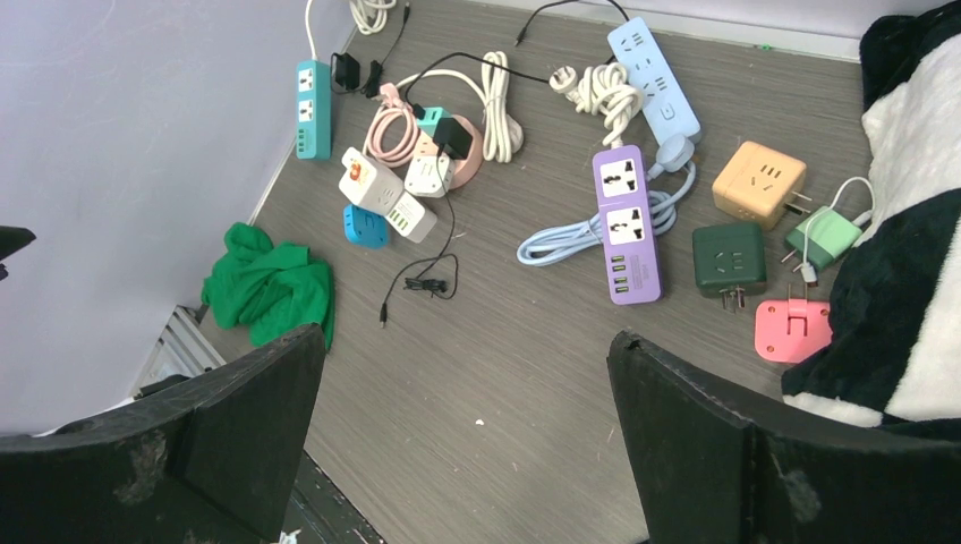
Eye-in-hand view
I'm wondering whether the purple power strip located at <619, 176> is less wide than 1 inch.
No.
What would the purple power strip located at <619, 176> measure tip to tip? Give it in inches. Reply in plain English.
The real-world length of the purple power strip located at <619, 176> comes to approximately 6.2 inches.
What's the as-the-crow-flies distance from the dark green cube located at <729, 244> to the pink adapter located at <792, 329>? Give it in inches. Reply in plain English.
Straight-line distance, the dark green cube located at <729, 244> to the pink adapter located at <792, 329>: 3.7 inches.
